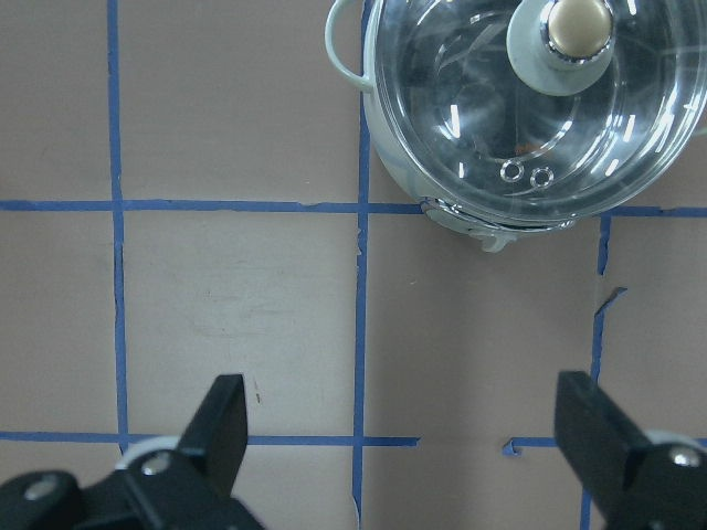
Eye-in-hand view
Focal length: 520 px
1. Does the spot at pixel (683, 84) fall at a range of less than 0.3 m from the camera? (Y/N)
N
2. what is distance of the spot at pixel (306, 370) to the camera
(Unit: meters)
around 0.519 m
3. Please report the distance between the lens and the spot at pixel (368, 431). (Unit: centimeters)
around 52.5 cm
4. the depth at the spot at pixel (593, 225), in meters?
around 0.508 m
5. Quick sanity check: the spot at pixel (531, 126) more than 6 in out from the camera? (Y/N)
Y
